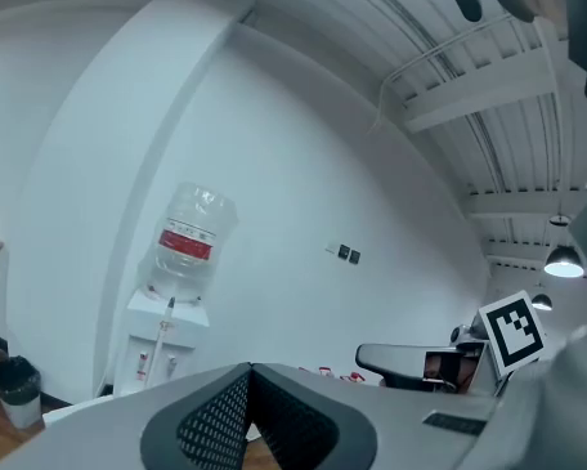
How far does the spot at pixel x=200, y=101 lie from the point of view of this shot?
988 mm.

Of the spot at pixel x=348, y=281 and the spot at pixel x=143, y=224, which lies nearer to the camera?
The spot at pixel x=143, y=224.

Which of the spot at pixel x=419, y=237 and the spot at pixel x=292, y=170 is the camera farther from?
The spot at pixel x=419, y=237.

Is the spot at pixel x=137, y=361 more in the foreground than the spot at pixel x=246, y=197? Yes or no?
Yes.

